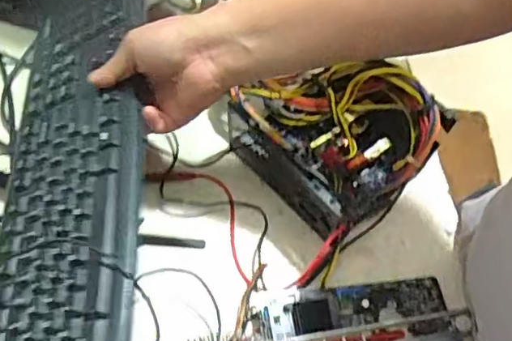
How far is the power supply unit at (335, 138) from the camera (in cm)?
54.1
